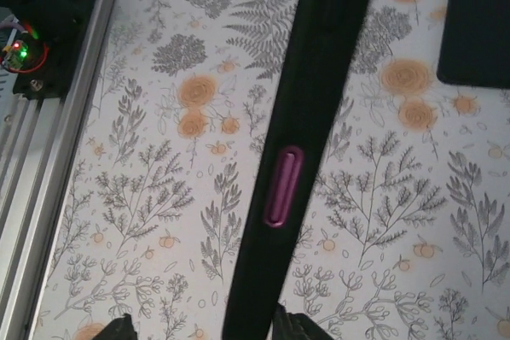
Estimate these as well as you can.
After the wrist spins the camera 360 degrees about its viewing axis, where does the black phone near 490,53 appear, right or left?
Right
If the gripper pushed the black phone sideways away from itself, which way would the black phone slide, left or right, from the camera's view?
Right
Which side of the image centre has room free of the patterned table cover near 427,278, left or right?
Left
